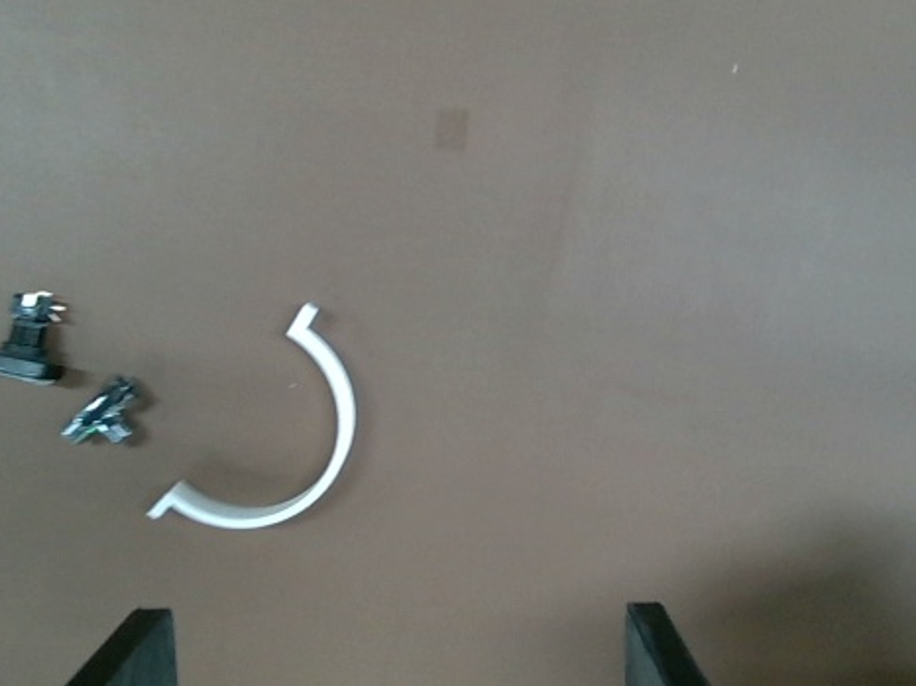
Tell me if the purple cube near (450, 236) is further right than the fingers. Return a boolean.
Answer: I can't answer that: there isn't a purple cube in the photo.
